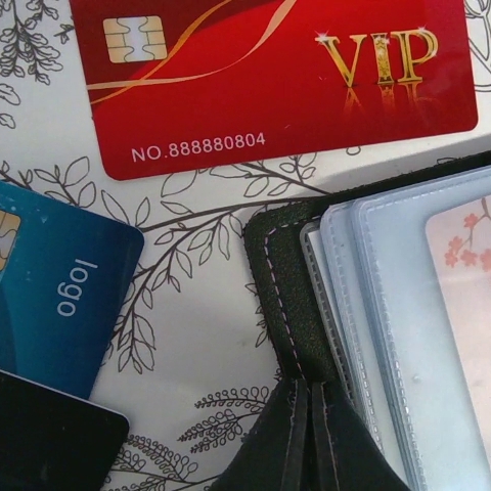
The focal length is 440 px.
> A sideways reach starts at the blue card at pixel 1,266 and ends at the red VIP card at pixel 232,81. Which image direction is that, left or right?
Right.
> A person stands opposite the camera, facing it. Is 'reach right from the red VIP card at pixel 232,81' the right advice for getting the blue card at pixel 1,266?
Yes.
